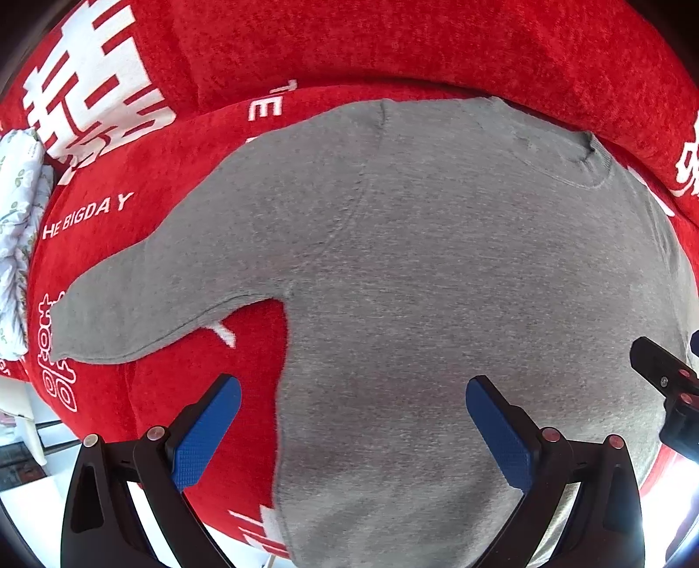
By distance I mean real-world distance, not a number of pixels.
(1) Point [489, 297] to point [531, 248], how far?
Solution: About 5 cm.
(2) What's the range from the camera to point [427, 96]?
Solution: About 19 cm.
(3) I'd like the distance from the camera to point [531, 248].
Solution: About 15 cm.
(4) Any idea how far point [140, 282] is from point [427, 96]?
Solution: About 31 cm.
